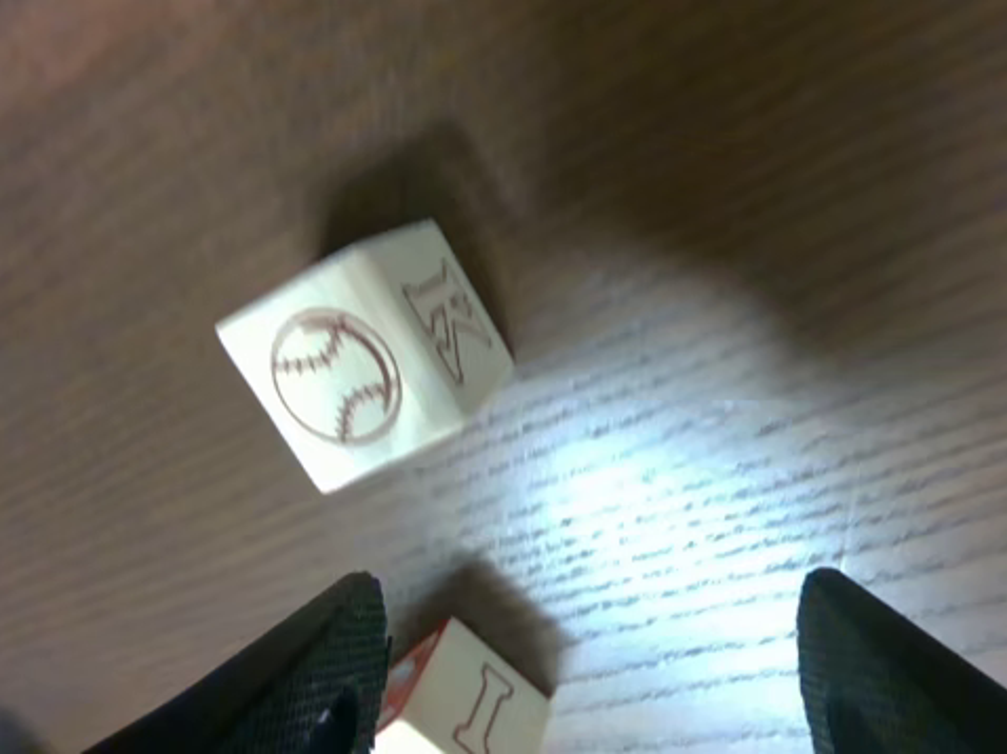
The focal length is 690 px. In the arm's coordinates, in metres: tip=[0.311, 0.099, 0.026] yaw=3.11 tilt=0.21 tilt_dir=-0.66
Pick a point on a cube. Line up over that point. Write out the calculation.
Cube: pixel (367, 346)
Where the gripper would land: (619, 491)
Error right in the image ≈ -0.033 m
Error up in the image ≈ 0.035 m
Image right, in the arm's axes = (cos(yaw), sin(yaw)) = (cos(3.11), sin(3.11)) = (-1.000, 0.032)
Image up, in the arm's axes = (-sin(yaw), cos(yaw)) = (-0.032, -1.000)
Move = error right × image right + error up × image up = -0.033 × (-1.000, 0.032) + 0.035 × (-0.032, -1.000) = (0.032, -0.036) m
Goal = tip + move = (0.311, 0.099) + (0.032, -0.036) = (0.343, 0.063) m
Distance to move = √(0.032² + (-0.036)²) = 0.048 m
Lined up before moving (within 0.02 m)? 0.048 ≥ 0.02, so no
